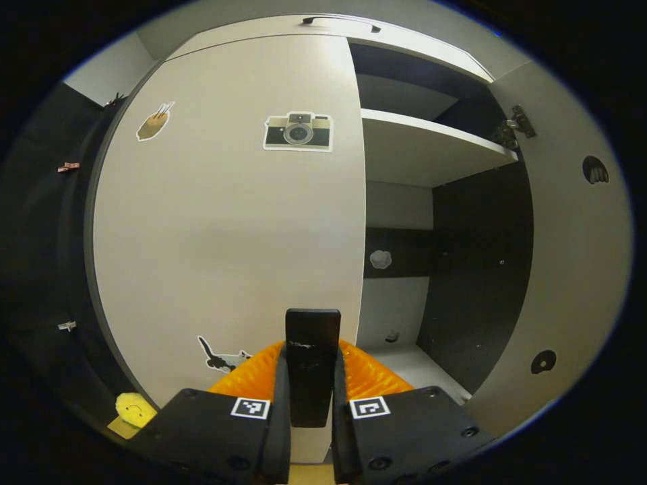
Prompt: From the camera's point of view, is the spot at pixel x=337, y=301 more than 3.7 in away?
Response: yes

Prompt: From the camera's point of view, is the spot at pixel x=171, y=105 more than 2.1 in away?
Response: yes

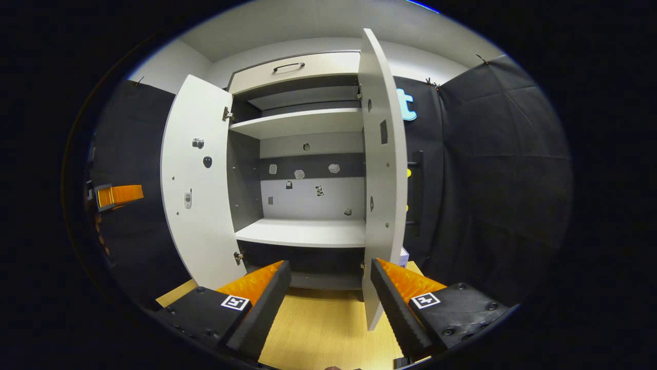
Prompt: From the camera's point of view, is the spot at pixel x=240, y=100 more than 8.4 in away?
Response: yes

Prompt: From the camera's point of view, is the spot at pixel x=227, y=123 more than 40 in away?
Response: no

